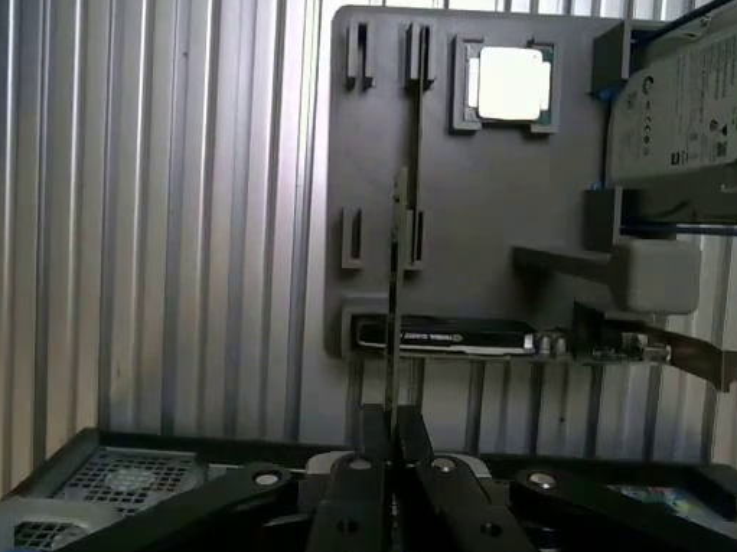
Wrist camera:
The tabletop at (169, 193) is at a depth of 34.3 cm.
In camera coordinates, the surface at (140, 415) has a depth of 35.3 cm.
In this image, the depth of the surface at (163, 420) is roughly 35.5 cm.
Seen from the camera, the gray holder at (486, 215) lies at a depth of 35.4 cm.
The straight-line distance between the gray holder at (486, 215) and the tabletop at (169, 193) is 19.6 cm.
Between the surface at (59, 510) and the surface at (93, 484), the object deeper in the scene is the surface at (93, 484).
